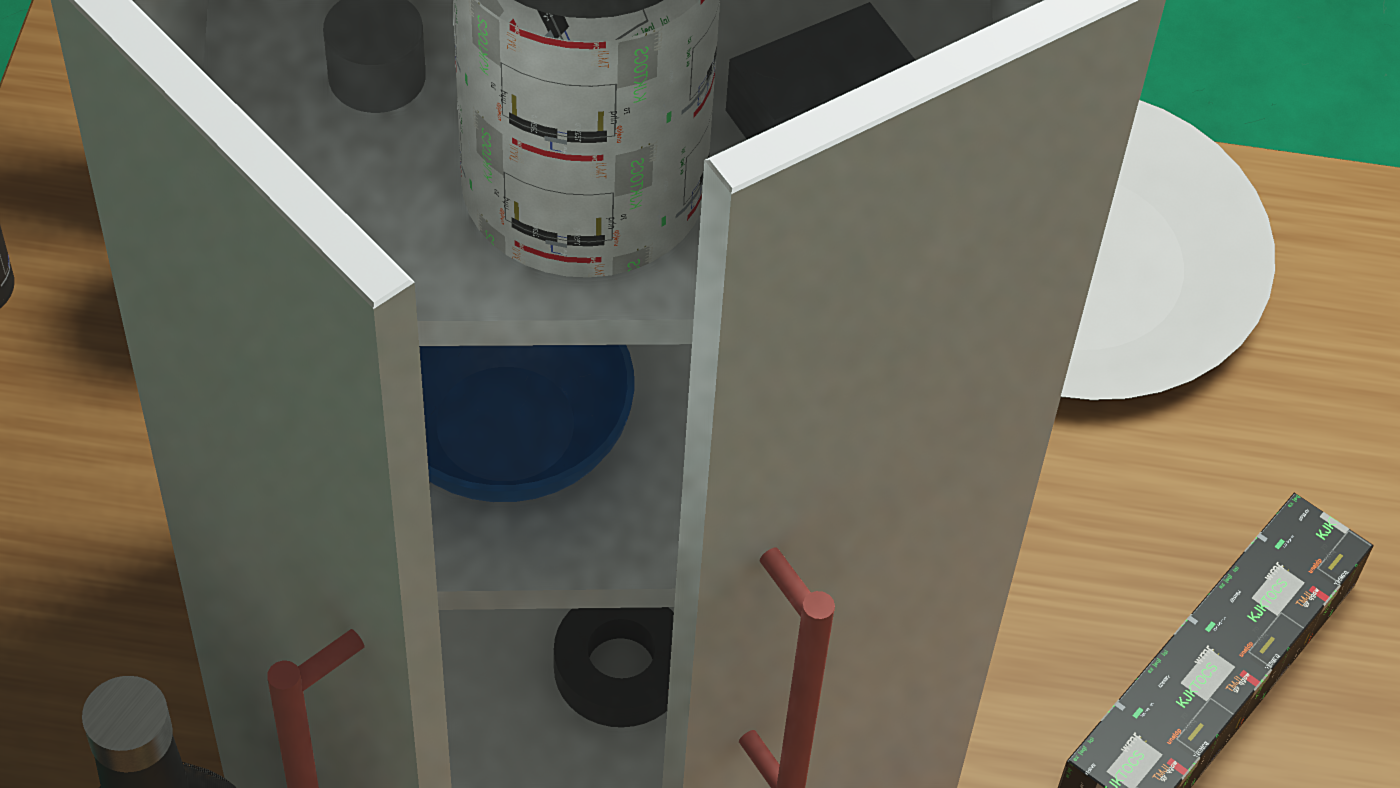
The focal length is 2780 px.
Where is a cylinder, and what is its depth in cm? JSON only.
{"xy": [374, 53], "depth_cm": 101.3}
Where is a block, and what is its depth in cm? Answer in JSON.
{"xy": [811, 68], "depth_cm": 101.5}
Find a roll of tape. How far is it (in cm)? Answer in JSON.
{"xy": [603, 689], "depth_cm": 130.7}
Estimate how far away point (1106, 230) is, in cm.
151.1
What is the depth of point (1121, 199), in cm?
152.3
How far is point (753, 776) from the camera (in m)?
1.121
